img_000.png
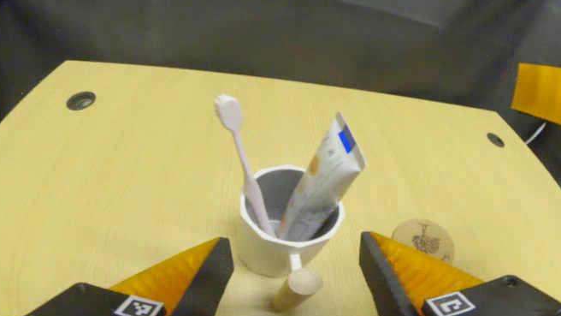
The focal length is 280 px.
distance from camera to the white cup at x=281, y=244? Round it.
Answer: Its depth is about 20 centimetres.
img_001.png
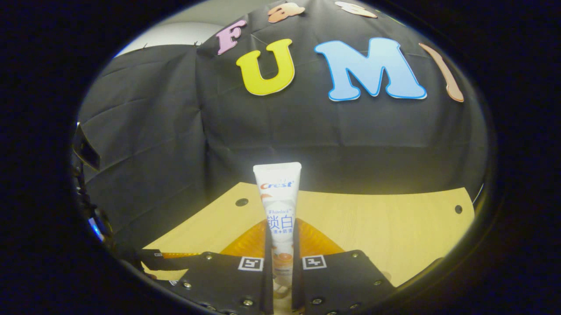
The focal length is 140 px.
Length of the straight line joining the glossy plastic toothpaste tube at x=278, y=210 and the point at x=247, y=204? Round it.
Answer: ~44 centimetres
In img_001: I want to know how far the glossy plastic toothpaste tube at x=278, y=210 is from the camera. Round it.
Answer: About 12 centimetres from the camera.
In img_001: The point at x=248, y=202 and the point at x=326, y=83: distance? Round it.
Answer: Straight line: 60 centimetres.
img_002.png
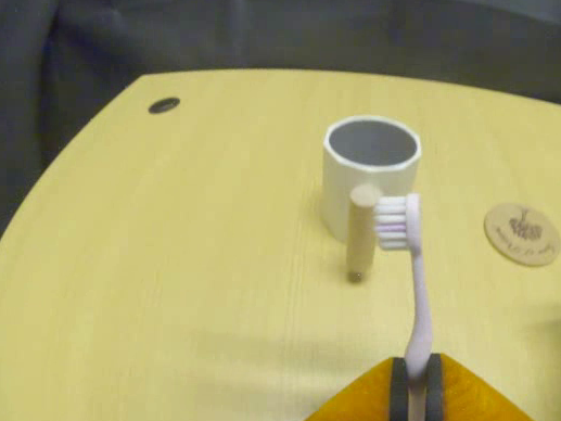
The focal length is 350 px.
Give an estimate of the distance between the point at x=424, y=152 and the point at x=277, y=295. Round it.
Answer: 32 centimetres
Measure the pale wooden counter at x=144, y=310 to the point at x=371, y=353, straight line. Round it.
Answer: Estimated: 23 centimetres.
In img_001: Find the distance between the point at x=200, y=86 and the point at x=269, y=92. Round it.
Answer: About 59 centimetres apart.
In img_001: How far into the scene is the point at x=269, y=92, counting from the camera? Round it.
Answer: 57 centimetres or so.
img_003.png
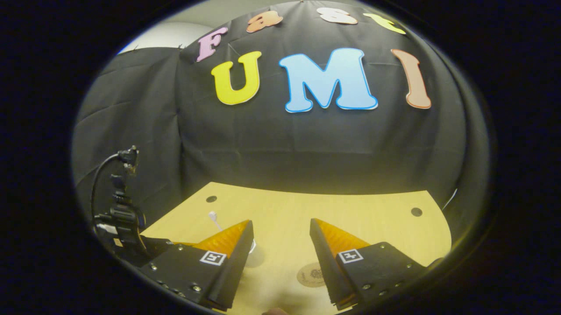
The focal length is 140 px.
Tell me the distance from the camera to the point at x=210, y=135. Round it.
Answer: Somewhere near 74 centimetres.
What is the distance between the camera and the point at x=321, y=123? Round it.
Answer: Depth: 51 centimetres.
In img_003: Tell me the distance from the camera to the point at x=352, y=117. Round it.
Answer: 44 centimetres or so.
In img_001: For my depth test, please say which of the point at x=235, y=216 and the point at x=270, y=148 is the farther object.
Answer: The point at x=270, y=148 is the more distant one.
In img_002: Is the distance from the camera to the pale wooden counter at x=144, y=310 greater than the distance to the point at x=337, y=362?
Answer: yep
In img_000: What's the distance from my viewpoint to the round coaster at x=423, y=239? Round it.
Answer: Somewhere near 33 centimetres.
